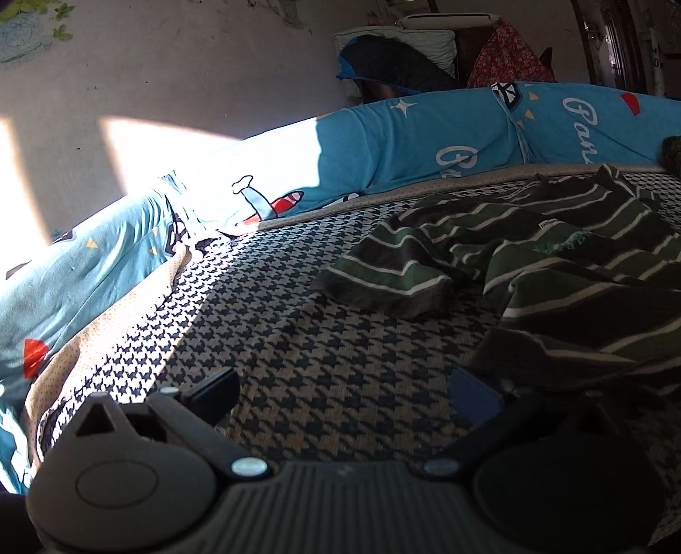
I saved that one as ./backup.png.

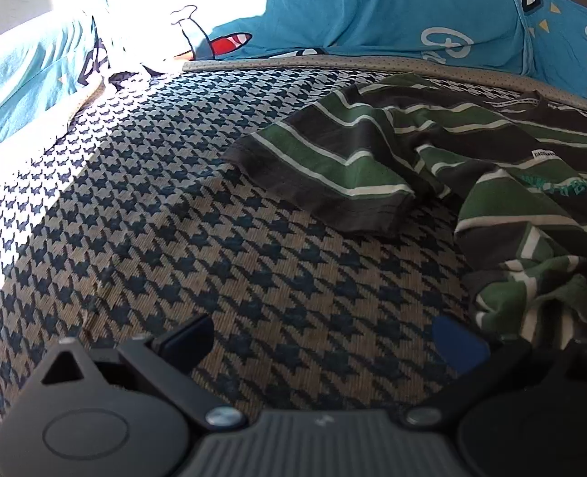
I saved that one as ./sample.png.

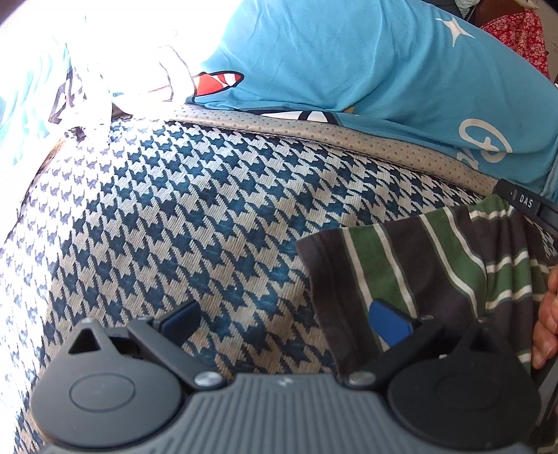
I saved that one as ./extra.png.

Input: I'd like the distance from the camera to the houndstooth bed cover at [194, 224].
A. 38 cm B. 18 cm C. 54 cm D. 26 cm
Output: B
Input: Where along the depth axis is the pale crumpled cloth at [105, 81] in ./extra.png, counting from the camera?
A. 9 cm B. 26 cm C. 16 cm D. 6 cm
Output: B
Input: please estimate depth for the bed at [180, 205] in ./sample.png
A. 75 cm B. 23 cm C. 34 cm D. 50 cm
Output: B
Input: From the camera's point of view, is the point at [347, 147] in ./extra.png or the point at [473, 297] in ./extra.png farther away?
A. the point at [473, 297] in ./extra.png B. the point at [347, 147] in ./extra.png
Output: B
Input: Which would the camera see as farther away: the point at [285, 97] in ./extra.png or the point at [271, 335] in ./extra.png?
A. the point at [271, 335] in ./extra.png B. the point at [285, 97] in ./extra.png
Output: B
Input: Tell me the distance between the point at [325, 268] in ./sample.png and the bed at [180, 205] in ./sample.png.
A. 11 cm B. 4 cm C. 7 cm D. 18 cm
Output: A
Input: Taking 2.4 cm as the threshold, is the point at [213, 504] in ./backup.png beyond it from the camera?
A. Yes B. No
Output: A
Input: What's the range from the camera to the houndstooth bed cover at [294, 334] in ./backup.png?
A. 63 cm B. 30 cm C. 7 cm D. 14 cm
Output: B
